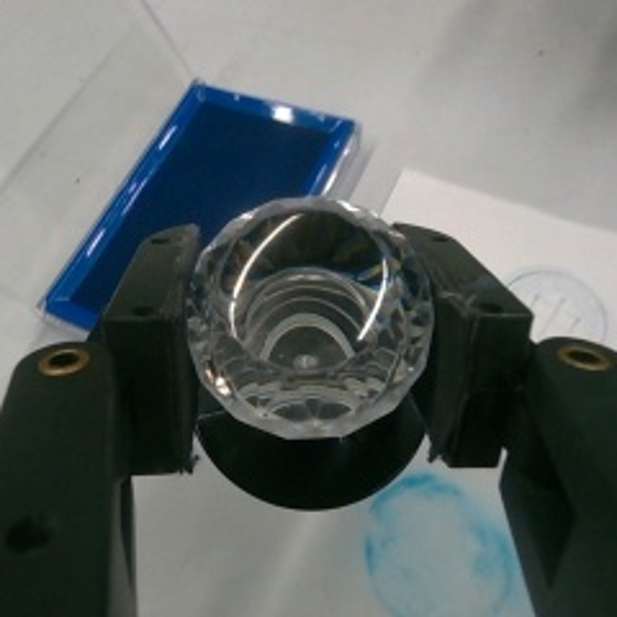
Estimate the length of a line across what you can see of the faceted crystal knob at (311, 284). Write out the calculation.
True size ~ 4.1 cm
Edge pixels: (311, 199), (311, 438)
Size in pixels = 438 - 199 = 239 px
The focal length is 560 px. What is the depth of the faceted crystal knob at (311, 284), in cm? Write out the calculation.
Distance from the camera = focal length * true size / size in pixels = 560 * 4.1 / 239 = 9.6 cm
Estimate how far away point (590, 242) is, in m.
0.221
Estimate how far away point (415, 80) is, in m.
0.273
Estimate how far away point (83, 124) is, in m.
0.290
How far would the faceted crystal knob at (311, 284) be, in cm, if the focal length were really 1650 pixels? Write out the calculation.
Distance from the camera = focal length * true size / size in pixels = 1650 * 4.1 / 239 = 28.3 cm
